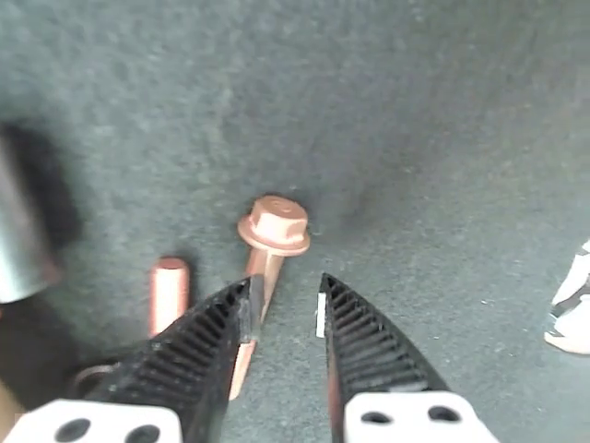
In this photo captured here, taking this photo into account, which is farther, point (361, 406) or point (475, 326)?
point (475, 326)

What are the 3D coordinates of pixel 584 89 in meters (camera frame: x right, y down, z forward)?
(0.115, -0.048, 0.161)

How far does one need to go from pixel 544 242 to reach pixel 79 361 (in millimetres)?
204

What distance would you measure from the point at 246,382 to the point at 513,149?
14.1 centimetres

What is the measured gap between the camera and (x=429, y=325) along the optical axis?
0.20 m

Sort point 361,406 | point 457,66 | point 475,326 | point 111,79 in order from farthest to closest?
point 475,326 → point 457,66 → point 111,79 → point 361,406

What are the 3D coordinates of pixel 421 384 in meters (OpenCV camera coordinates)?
(0.027, 0.034, 0.084)

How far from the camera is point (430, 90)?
0.449 ft

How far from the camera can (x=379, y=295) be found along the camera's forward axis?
178 millimetres

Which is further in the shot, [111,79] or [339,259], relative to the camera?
[339,259]

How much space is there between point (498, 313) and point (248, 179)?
16.2 cm

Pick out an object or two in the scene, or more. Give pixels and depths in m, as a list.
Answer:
- grey sleeve [18, 240]: 0.105 m
- copper bolt [273, 226]: 0.128 m

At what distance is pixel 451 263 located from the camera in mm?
184

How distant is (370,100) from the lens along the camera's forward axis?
13.1cm

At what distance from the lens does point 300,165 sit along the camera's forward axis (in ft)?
0.44

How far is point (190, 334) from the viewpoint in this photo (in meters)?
0.10

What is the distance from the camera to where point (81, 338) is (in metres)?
0.14

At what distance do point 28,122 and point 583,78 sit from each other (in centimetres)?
18.6
